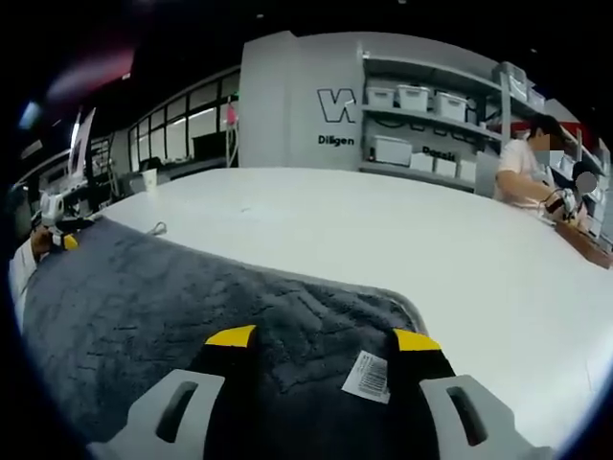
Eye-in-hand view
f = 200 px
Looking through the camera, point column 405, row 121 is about 1.908 meters away.
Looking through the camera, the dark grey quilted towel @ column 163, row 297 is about 0.132 meters away.
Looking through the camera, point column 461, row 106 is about 1.206 meters away.
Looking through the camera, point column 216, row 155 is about 2.570 meters away.
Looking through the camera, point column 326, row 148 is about 2.373 meters away.
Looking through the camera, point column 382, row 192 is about 0.490 meters away.
